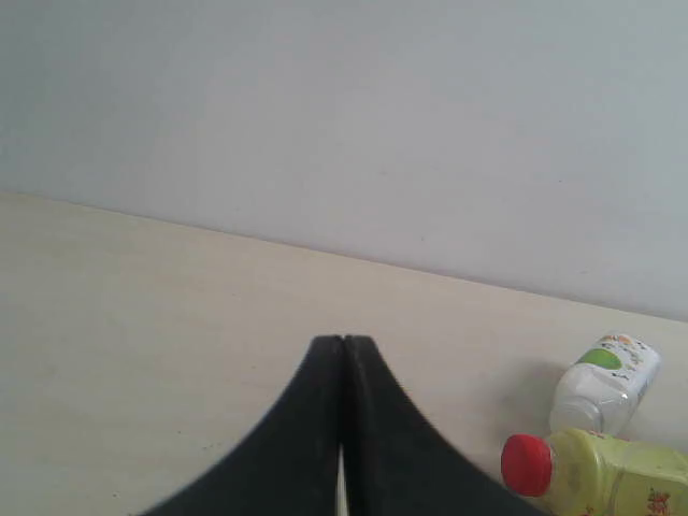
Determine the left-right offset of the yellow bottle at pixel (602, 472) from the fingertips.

Right 16.9 cm

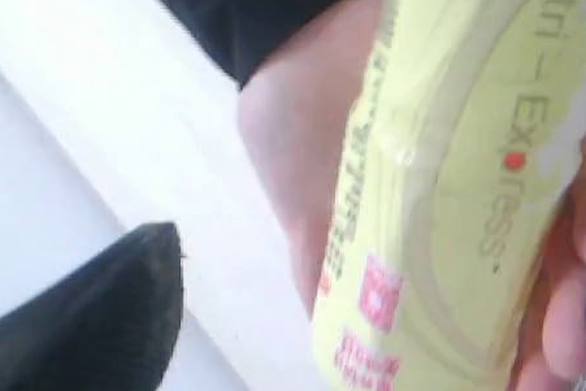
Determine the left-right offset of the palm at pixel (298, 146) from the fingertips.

Left 3.0 cm

